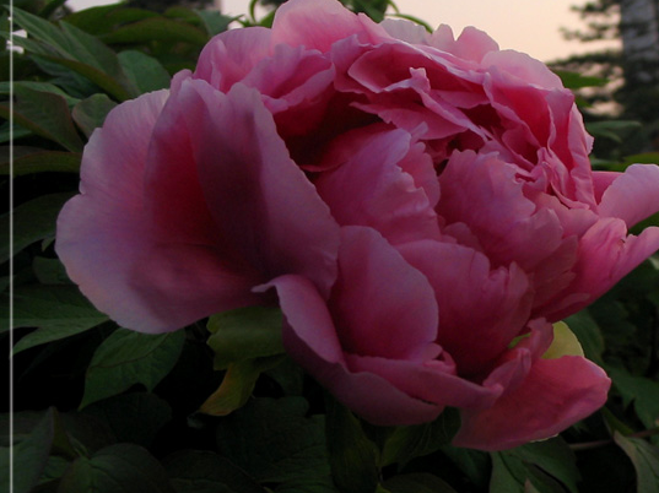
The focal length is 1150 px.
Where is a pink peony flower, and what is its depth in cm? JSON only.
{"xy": [371, 216], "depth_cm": 30.3}
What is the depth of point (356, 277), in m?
0.300
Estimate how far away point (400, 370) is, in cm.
28.7
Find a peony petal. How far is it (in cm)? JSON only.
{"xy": [131, 236], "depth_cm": 30.8}
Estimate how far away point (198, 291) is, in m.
0.310
